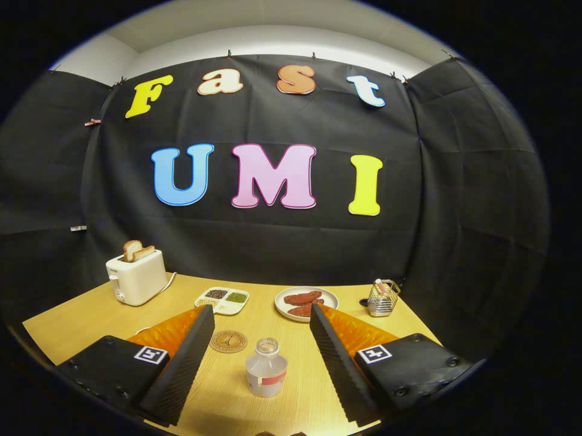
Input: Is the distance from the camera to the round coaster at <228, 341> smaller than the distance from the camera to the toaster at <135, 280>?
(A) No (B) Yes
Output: (B) Yes
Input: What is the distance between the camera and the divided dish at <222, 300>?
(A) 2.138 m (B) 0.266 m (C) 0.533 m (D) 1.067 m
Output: (C) 0.533 m
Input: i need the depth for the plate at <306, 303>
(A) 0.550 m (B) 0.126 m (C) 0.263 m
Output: (A) 0.550 m
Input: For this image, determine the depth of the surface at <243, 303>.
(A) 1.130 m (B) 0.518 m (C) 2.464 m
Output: (B) 0.518 m
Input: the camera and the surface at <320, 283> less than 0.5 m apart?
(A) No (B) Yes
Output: (A) No
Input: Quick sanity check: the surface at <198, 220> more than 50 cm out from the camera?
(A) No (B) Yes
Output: (B) Yes
